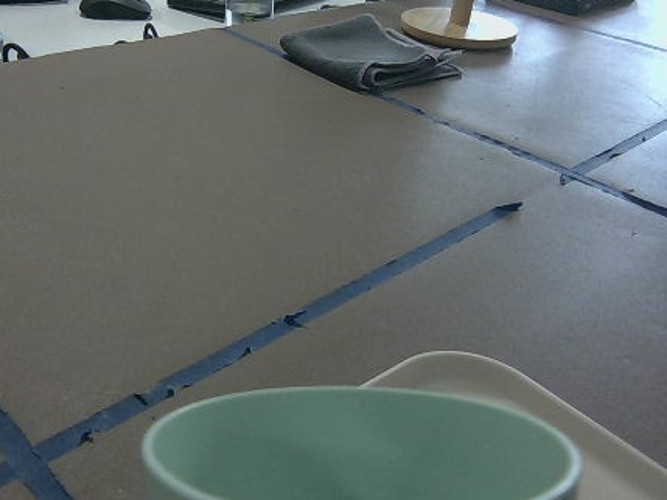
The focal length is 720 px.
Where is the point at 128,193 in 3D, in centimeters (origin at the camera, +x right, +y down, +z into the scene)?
(-12.2, -3.4, 42.4)

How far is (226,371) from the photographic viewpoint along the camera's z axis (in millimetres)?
303

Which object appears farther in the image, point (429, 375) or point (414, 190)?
point (414, 190)

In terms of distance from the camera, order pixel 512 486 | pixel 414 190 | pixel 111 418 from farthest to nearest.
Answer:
pixel 414 190 > pixel 111 418 > pixel 512 486

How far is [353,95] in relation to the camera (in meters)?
0.601

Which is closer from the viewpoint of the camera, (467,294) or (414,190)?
(467,294)

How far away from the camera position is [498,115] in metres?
0.593

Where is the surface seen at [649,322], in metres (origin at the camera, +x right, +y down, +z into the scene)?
(0.154, 0.035, 0.366)

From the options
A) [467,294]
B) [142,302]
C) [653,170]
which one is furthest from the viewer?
[653,170]

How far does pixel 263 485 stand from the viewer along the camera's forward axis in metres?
0.170

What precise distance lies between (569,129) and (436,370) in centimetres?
34.1

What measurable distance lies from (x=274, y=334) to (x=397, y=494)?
159 millimetres

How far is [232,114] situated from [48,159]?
5.79 inches

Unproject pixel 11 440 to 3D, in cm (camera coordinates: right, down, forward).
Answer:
(-11.7, 6.9, 26.0)

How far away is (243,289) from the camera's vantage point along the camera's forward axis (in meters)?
0.353

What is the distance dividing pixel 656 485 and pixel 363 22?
0.549 meters

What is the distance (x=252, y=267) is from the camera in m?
0.371

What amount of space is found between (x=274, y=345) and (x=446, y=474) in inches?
6.12

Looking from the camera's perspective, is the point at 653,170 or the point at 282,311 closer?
the point at 282,311

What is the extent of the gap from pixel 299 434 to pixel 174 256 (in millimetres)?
214

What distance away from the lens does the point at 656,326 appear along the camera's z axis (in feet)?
1.190

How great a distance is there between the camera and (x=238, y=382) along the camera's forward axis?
11.72 inches

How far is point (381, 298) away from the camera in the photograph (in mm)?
359
